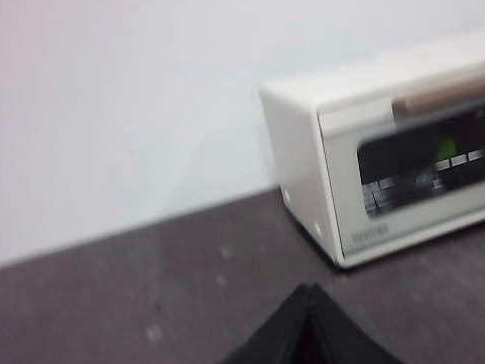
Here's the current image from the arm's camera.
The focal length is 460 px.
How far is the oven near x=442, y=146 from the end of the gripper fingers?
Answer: 39 centimeters
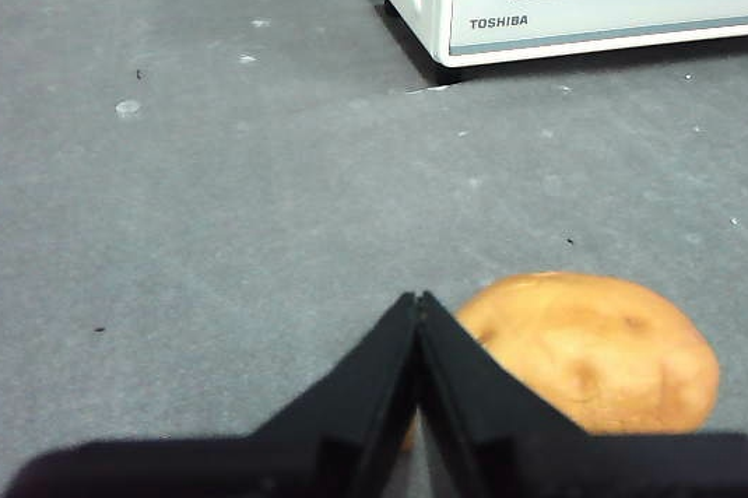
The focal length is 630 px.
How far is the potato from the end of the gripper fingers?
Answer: 9 centimeters
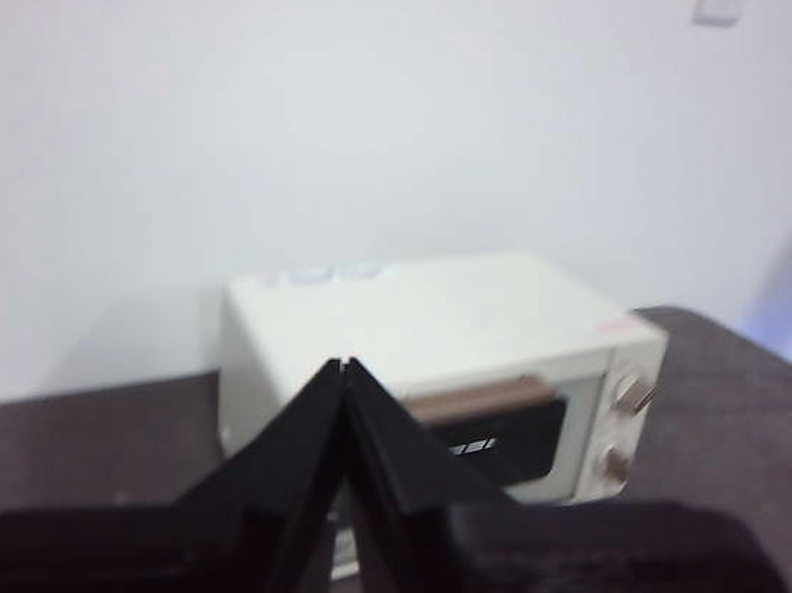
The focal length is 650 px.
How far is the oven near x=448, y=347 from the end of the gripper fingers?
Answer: 43 centimeters
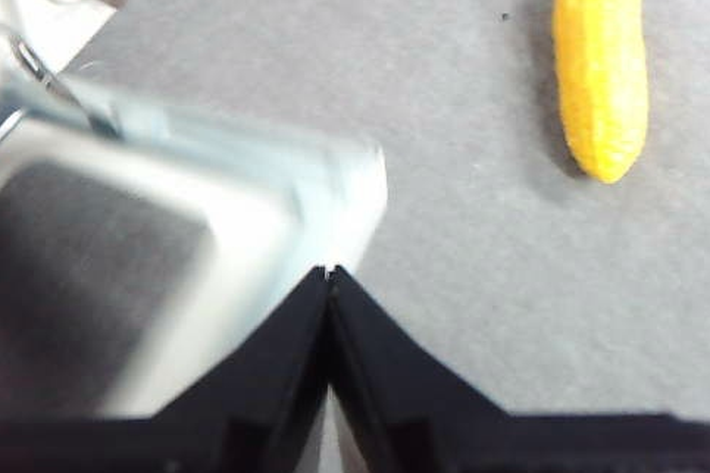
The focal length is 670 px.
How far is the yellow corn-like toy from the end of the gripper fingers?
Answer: 27 centimeters
